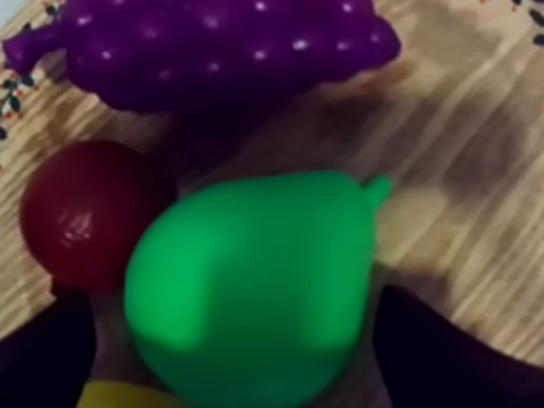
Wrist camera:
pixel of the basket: not in the image
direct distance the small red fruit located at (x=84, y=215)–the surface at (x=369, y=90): 108 millimeters
